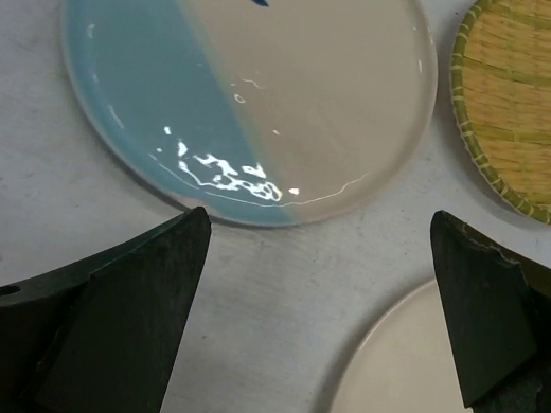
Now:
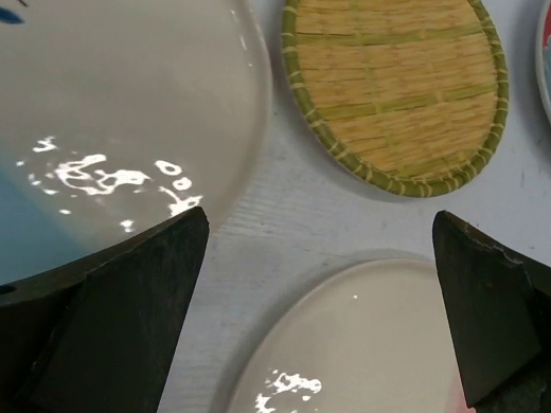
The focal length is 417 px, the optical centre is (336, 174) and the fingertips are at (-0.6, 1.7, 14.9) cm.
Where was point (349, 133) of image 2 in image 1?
[491, 150]
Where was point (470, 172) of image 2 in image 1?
out of view
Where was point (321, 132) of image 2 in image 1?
[471, 142]
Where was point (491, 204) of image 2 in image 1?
out of view
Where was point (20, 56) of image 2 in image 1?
[261, 30]
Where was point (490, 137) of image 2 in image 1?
out of view
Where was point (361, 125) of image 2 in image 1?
[501, 147]
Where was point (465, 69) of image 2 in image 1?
out of view
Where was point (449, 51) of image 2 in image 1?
out of view
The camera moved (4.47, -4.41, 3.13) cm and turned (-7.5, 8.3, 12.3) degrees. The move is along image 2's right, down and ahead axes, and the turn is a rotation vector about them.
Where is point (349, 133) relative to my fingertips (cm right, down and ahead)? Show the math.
In image 1: (491, 150)
Lens distortion: small
With the camera's turn undone = (491, 150) rotated by (7.5, -8.3, -12.3) degrees = (414, 71)
Disparity in x = 414 - 349 = 65 px
Pixels from centre = 414 - 336 = 78 px
Depth = (focal length * move right - pixels from centre * move ahead) / disparity = (417 * 4.47 - 78 * 3.13) / 65 = (1863.99 - 244.14) / 65 = 1619.85 / 65 = 24.9 cm
Right of the camera = (x - centre x) * depth / focal length = (349 - 336) * 24.9 / 417 = 0.8 cm
Down from the camera = (y - centre y) * depth / focal length = (133 - 174) * 24.9 / 417 = -2.4 cm
From the fingertips = (right, down, depth) - fingertips = (0.8, -2.4, 24.9) - (-0.6, 1.7, 14.9) = (1.4, -4.1, 10.0) cm
Between the fingers? no
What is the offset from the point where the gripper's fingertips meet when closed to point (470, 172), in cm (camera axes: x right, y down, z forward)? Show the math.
In image 1: out of view, so can't triangulate
Depth by eye: about 27.9 cm
Right of the camera = (x - centre x) * depth / focal length = (470 - 336) * 27.9 / 417 = 9.0 cm
Down from the camera = (y - centre y) * depth / focal length = (172 - 174) * 27.9 / 417 = -0.1 cm
From the fingertips = (right, down, depth) - fingertips = (9.0, -0.1, 27.9) - (-0.6, 1.7, 14.9) = (9.6, -1.8, 13.0) cm
Between the fingers? no
